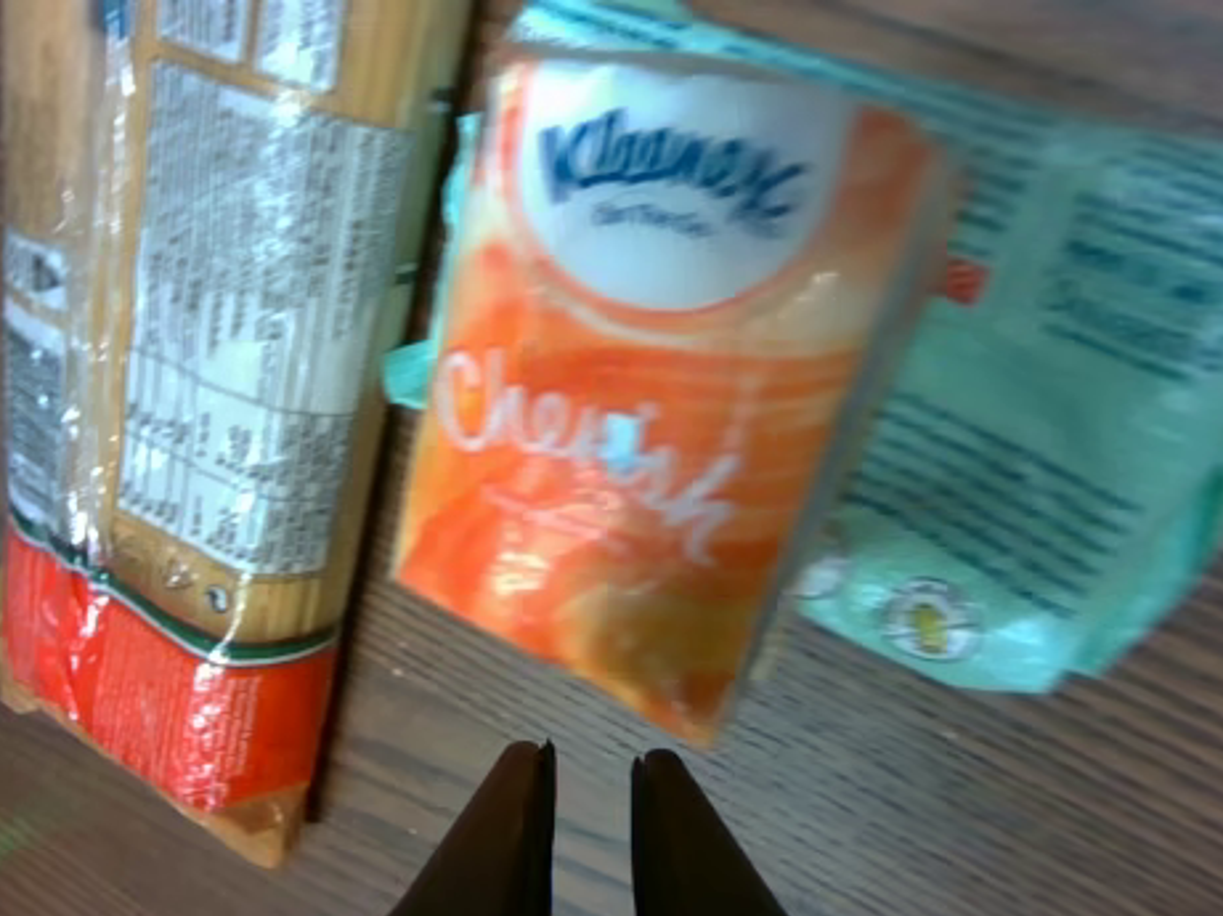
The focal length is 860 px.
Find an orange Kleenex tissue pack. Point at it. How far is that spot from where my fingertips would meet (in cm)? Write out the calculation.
Where the fingertips would meet: pixel (598, 790), depth ≈ 9.5 cm
Orange Kleenex tissue pack: pixel (704, 227), depth ≈ 8.8 cm
Forward = object depth − fingertip depth = 8.8 − 9.5 = -0.7 cm
Right of the fingertips ≈ 1.1 cm
Down from the fingertips ≈ -6.0 cm
Total distance = √(forward² + right² + down²) = √((-0.7)² + 1.1² + (-6.0)²) = 6.1 cm
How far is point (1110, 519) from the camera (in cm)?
10.2
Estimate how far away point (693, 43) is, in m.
0.11
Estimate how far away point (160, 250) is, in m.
0.14
